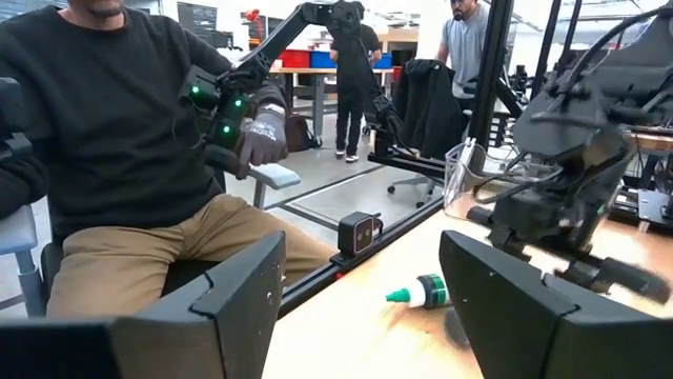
> Would lining up on the bottle @ <424, 294> mean heading right?
Yes
> Please tell me how far I should go up or down in the gripper frame to center on the bottle @ <424, 294>. Give it in millimetres.
Moving 170 mm down aligns it.
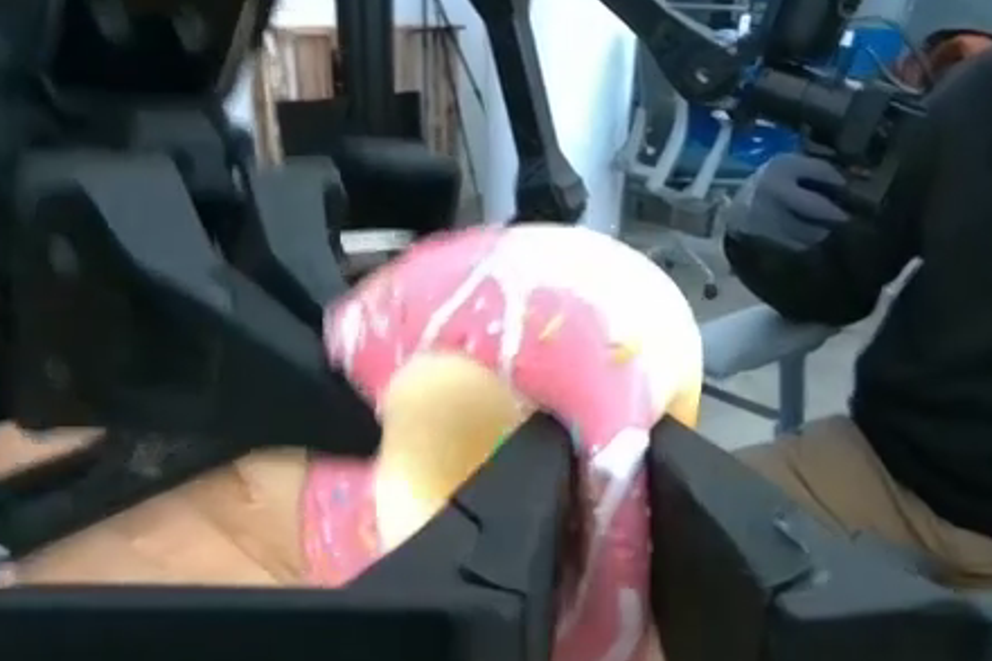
> Would lining up on the donut @ <524, 319> mean heading right?
No
> Please tell me how far I should go up or down in the gripper frame to center on the donut @ <524, 319>. Give it in millimetres.
Moving 18 mm up aligns it.
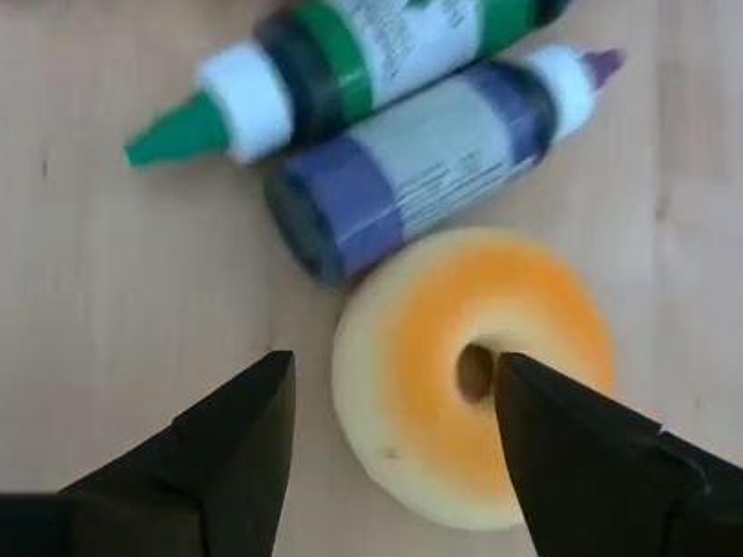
> Would lining up on the donut @ <473, 298> mean heading right?
Yes
> Please tell me how far I should go up or down in the gripper frame to center on the purple bottle @ <367, 189>. Give it in millimetres.
Moving 23 mm up aligns it.
